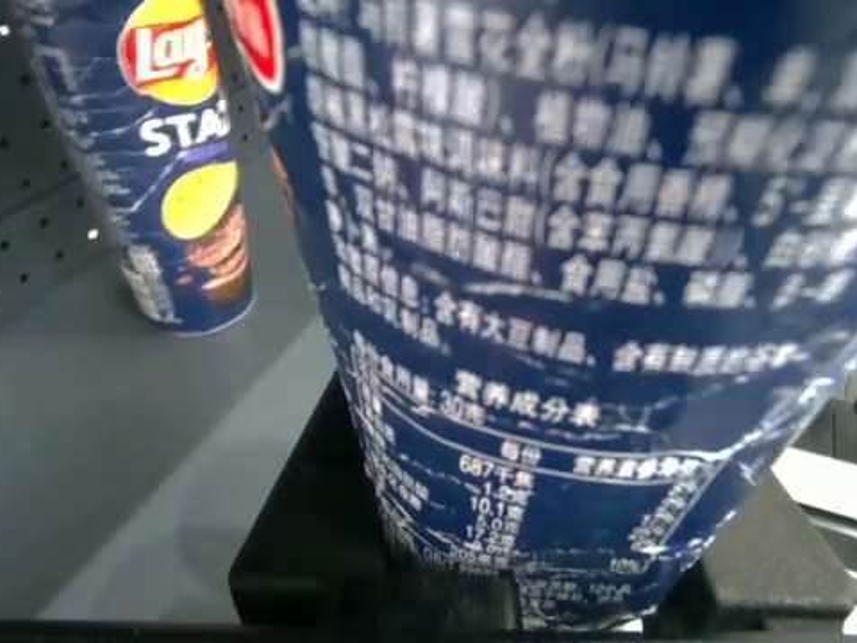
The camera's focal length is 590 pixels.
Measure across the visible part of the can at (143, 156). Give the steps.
True size: about 6.8 cm
Endpoints: (84, 176), (230, 127)
Apparent size = sqrt((230 - 84)^2 + (176 - 127)^2) = 154 px
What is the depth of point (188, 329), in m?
0.336
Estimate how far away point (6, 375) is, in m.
0.307
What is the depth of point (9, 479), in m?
0.267
